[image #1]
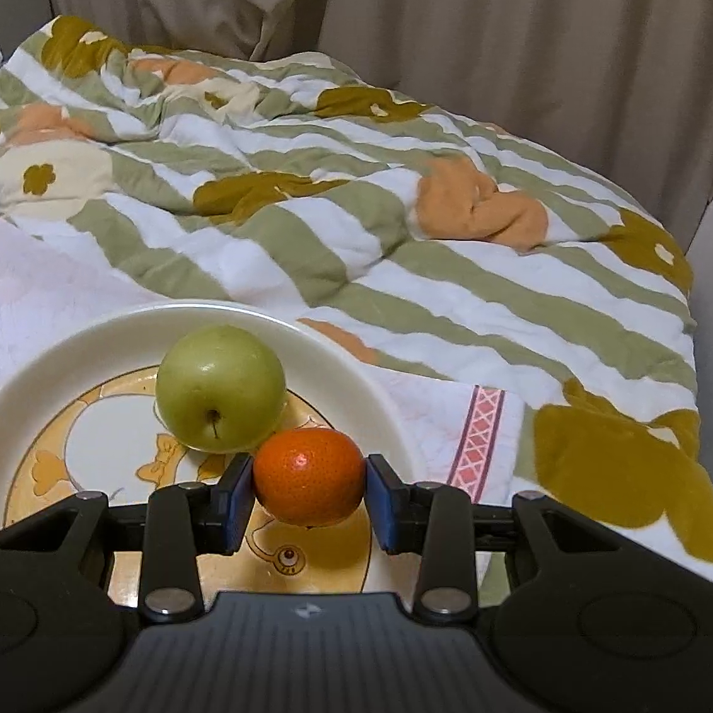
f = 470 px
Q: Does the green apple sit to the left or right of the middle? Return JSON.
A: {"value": "left"}
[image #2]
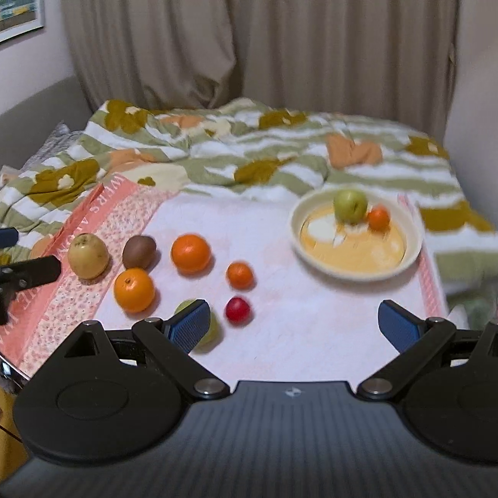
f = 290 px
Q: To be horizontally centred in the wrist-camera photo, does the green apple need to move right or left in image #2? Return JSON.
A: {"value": "left"}
